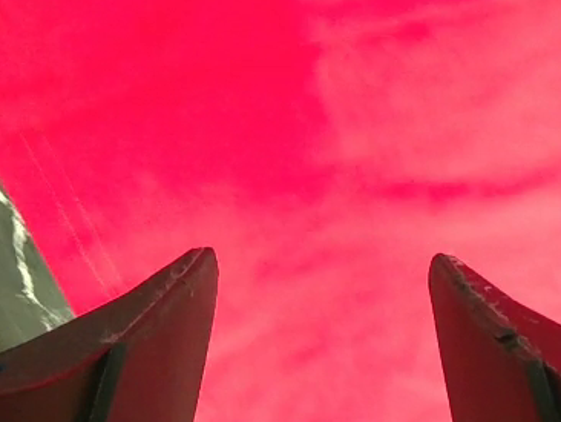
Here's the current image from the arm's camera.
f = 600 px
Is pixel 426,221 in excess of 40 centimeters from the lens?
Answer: No
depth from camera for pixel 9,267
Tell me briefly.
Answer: About 21.7 centimeters.
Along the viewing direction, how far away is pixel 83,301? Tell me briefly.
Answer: 22.3 centimeters, roughly.
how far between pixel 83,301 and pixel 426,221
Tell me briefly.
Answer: About 13.1 centimeters apart.
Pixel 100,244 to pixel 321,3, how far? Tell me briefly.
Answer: Around 11.2 centimeters, point to point.
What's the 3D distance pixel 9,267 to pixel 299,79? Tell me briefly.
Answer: About 12.1 centimeters, straight-line.
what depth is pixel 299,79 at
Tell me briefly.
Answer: 20.1 centimeters from the camera.
